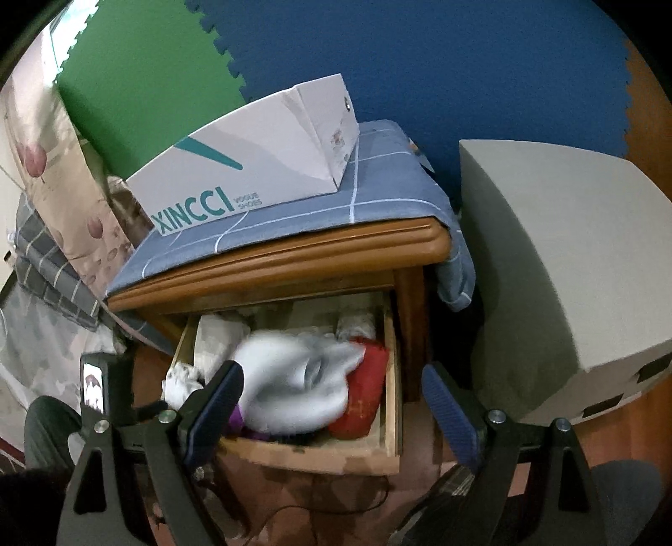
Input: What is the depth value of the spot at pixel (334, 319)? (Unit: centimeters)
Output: I'd say 42.0 cm.
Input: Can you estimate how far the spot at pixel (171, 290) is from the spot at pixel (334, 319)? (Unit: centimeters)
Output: That's roughly 25.3 cm.
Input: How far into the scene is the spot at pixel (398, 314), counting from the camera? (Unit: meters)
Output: Depth: 0.295 m.
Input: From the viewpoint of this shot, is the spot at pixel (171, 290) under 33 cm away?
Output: Yep
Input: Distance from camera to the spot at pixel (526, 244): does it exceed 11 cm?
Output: Yep
